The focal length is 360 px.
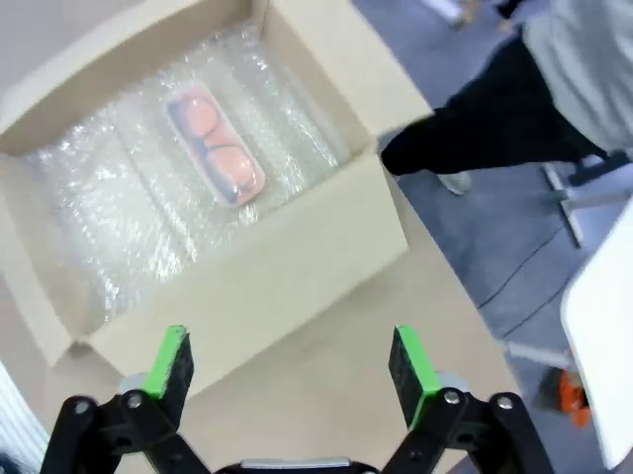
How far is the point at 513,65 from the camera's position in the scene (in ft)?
1.72

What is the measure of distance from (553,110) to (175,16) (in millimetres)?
591

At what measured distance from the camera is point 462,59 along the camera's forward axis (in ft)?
5.09

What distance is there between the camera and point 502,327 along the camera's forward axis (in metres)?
1.48

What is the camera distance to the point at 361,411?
0.42 metres

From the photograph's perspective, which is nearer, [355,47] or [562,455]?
[355,47]

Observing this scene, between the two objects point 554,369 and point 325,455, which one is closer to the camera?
point 325,455

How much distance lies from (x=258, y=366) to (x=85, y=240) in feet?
0.84

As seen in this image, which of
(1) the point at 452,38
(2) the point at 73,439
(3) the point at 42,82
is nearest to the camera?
(2) the point at 73,439

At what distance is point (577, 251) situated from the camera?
1.61 metres

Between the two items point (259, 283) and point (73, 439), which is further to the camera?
point (259, 283)

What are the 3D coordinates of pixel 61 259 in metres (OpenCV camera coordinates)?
(-0.285, 0.017, 0.328)

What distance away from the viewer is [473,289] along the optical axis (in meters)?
1.46

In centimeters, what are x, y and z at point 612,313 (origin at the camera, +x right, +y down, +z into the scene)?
(60.1, 14.1, 53.9)

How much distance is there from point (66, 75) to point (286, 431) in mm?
491

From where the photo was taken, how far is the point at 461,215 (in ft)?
4.82

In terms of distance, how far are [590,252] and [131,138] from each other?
220.0 centimetres

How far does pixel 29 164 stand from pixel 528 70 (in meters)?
0.77

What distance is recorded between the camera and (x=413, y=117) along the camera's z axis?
0.39 m

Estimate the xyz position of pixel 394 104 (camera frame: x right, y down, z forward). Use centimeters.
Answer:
(8.6, -15.7, 37.3)

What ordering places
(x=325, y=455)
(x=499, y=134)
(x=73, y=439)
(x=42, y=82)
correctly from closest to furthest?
(x=73, y=439)
(x=42, y=82)
(x=325, y=455)
(x=499, y=134)

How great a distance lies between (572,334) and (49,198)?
82.4 cm

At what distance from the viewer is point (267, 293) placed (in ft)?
1.15
